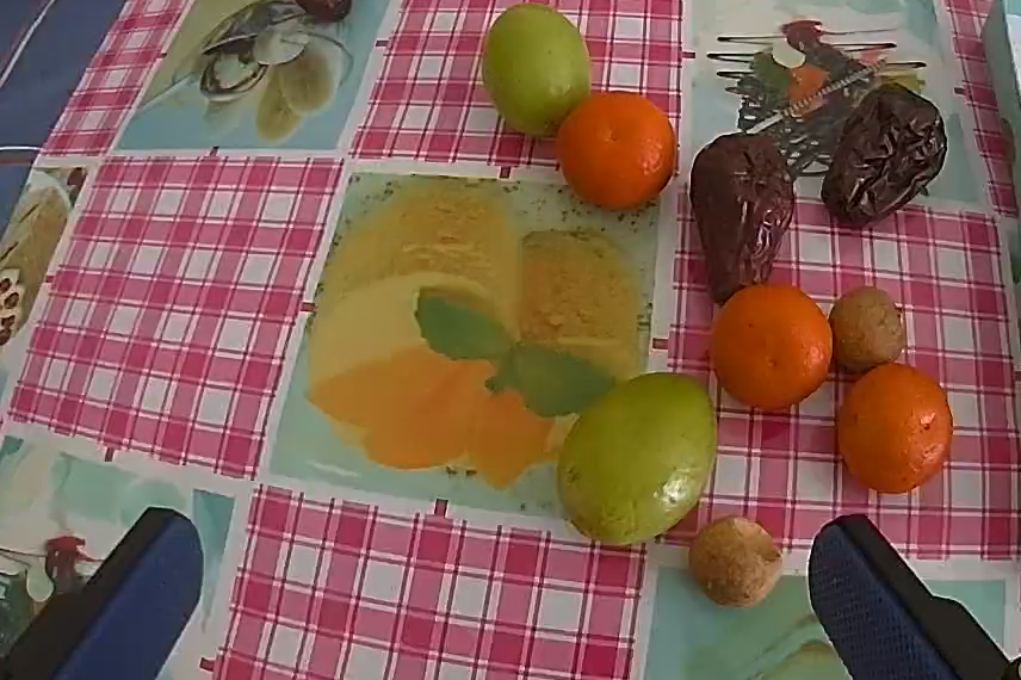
Q1. How wide is the large green fruit, so I know how far to open the claw?
A1. 4.1 centimeters

